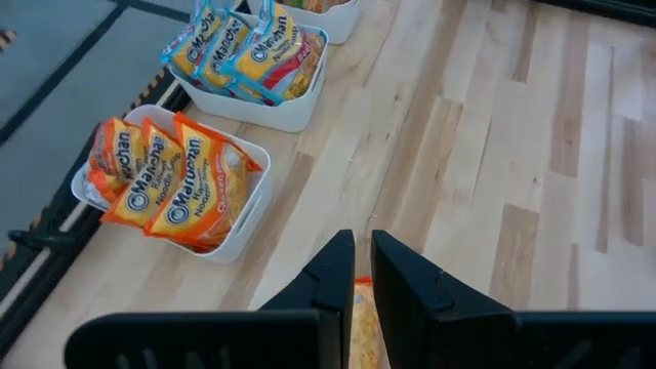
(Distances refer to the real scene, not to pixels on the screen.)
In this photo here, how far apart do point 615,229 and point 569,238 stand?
0.066 m

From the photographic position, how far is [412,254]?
8.6 centimetres

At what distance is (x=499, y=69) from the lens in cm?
55.7

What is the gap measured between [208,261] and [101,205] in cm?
13.4

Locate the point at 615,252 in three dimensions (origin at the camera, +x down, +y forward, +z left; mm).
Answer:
(83, 418, -362)

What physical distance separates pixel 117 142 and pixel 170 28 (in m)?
1.706

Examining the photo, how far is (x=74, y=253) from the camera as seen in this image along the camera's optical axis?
408 mm

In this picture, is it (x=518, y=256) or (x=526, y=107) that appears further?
(x=526, y=107)

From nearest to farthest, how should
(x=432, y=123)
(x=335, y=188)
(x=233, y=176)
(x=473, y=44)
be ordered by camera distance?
1. (x=233, y=176)
2. (x=335, y=188)
3. (x=432, y=123)
4. (x=473, y=44)

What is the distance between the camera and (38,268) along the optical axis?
39.1 cm

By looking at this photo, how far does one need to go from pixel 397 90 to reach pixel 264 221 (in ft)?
0.974

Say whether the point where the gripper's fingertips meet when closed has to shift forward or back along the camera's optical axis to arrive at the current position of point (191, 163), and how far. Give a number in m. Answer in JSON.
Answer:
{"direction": "forward", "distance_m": 0.233}

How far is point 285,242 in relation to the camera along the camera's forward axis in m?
0.425

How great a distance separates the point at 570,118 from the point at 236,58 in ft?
1.650

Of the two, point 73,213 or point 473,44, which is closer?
point 73,213

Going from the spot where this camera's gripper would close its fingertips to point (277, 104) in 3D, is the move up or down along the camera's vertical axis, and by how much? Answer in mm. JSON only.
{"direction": "up", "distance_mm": 130}

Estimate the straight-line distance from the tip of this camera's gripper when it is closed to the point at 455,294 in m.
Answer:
0.048

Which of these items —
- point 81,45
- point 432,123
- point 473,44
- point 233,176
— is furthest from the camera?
point 81,45

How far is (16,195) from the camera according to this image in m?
1.357

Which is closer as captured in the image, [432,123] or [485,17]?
[432,123]

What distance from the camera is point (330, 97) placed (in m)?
0.529

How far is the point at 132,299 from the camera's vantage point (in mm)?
392

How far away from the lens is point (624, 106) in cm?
52.2

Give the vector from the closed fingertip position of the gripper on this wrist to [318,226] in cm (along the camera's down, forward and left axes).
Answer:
(3.1, 32.5, 2.7)

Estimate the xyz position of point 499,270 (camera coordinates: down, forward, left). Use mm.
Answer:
(103, 410, -209)

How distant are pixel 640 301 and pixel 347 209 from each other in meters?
0.365

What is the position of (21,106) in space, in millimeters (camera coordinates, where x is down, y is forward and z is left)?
(-380, 1536, 1449)
